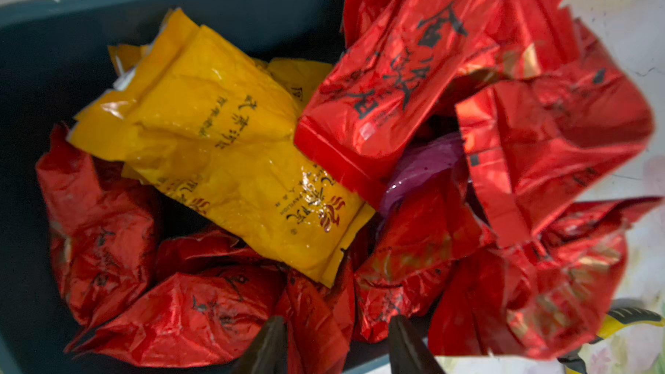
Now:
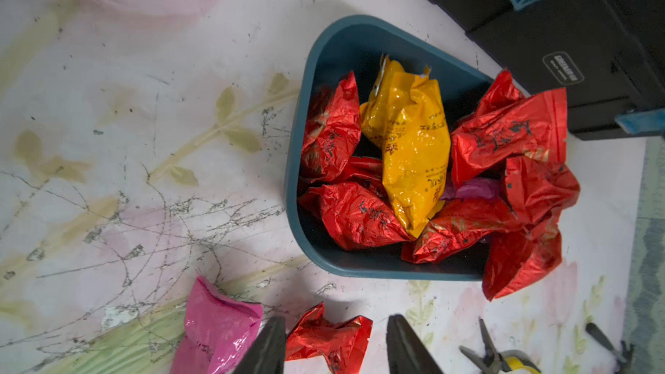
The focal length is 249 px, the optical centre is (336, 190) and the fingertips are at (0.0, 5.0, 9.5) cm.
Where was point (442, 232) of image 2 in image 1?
[379, 284]
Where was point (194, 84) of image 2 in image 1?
out of view
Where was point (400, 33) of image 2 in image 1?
[73, 1]
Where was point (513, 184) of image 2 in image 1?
[484, 154]
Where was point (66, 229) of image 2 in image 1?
out of view
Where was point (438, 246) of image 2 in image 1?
[384, 311]
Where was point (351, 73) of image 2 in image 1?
[53, 132]
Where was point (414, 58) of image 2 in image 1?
[156, 14]
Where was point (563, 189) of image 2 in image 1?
[605, 146]
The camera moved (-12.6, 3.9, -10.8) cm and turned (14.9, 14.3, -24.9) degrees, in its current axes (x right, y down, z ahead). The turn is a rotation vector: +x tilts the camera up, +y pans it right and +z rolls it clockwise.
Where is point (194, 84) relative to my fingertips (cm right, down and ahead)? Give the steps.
Match in image 1: out of view, so can't triangulate
Depth ≈ 18.3 cm
Right of the camera ≈ -10.5 cm
Down from the camera ≈ -7.3 cm
From the fingertips = (right, down, depth) − fingertips = (-10.5, -7.3, 18.3) − (0.0, 5.0, 9.5) = (-10.5, -12.3, 8.8) cm
Between the fingers? no
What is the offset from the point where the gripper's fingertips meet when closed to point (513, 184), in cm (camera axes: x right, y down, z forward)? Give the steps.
Match in image 1: (484, 154)
Lens distortion: small
With the camera's turn undone = (484, 154) rotated by (-14.9, -14.3, 24.9) degrees = (401, 266)
Disparity in x = 401 − 513 = -112 px
Pixels from centre = 401 − 336 = 65 px
Depth = (focal length × move right − pixels from centre × move ahead) ÷ disparity = (249 × (-12.6) − 65 × (-10.8)) ÷ (-112) = (-3137.4 − (-702)) ÷ (-112) = -2435.4 ÷ (-112) = 21.7 cm
Right of the camera ≈ 15.6 cm
Down from the camera ≈ -0.4 cm
From the fingertips = (right, down, depth) − fingertips = (15.6, -0.4, 21.7) − (0.0, 5.0, 9.5) = (15.6, -5.4, 12.2) cm
Between the fingers? no
